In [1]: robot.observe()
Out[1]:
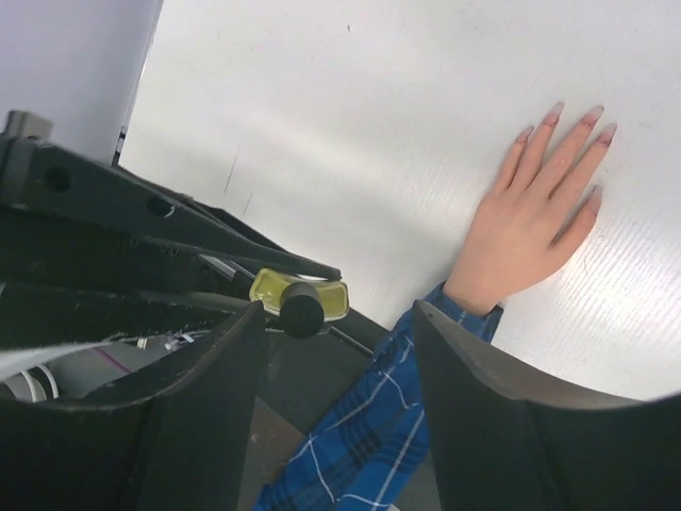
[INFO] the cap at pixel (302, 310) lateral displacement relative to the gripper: left 1.4 centimeters
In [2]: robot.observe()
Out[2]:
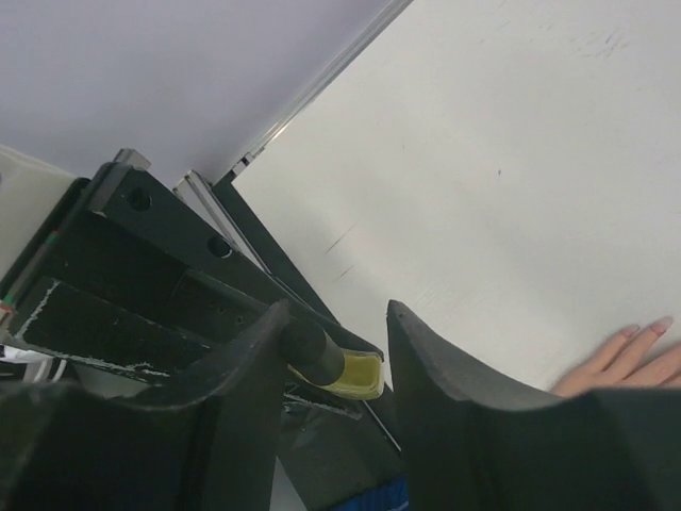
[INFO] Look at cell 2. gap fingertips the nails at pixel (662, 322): 40.5 centimeters
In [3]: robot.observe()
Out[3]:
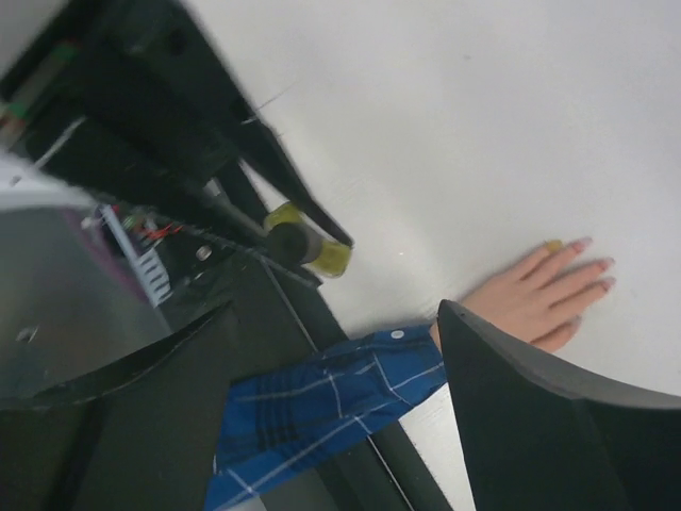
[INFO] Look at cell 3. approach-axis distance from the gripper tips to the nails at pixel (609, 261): 17.9 centimeters
